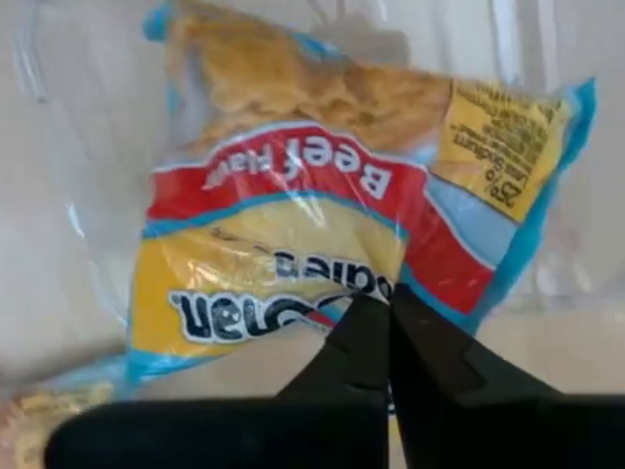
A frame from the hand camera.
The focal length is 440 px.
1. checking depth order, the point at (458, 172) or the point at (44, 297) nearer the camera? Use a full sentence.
Of the two, the point at (458, 172) and the point at (44, 297), the one nearest the camera is the point at (458, 172).
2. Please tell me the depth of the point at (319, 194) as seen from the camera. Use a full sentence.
The depth of the point at (319, 194) is 10.5 centimetres.
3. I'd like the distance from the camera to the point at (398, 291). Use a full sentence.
Along the camera's viewing axis, the point at (398, 291) is 9.8 centimetres out.
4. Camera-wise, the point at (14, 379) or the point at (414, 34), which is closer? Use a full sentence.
The nearer to the camera, of the point at (14, 379) and the point at (414, 34), is the point at (414, 34).
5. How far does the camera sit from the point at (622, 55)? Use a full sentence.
The depth of the point at (622, 55) is 14.2 centimetres.
